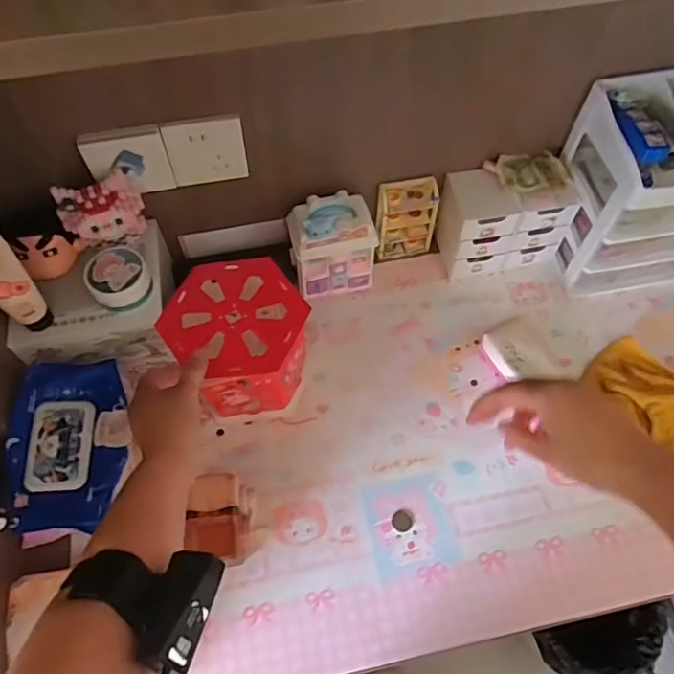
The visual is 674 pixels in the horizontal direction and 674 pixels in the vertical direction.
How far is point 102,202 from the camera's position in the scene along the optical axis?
616 millimetres

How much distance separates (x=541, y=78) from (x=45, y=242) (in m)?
0.596

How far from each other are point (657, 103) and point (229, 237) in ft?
1.849

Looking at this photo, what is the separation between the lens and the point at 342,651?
1.956 ft

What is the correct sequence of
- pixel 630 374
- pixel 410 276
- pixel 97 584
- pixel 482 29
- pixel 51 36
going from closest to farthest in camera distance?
pixel 51 36 → pixel 97 584 → pixel 482 29 → pixel 630 374 → pixel 410 276

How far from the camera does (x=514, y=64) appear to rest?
2.035 feet

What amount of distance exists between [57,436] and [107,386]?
0.073m

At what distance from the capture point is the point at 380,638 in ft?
2.005

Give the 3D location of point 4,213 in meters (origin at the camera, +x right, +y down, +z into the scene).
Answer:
(-0.353, -0.131, 0.595)

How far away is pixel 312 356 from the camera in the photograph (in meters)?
0.765

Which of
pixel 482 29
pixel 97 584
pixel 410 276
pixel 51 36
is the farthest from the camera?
pixel 410 276

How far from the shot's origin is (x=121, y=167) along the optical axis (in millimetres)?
616

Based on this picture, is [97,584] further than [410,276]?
No

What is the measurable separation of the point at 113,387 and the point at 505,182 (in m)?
0.549

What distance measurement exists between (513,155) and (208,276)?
429mm

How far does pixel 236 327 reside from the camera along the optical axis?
63.1 centimetres

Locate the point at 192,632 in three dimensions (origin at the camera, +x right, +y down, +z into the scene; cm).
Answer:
(-9.0, 18.5, 35.2)

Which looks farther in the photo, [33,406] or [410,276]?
[410,276]

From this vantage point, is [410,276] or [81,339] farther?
[410,276]

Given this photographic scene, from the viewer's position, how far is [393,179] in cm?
74.4

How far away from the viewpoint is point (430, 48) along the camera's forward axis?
598 mm

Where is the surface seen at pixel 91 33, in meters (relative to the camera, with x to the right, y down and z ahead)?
(-0.143, -0.177, 0.328)

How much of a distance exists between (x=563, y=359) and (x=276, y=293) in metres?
0.402
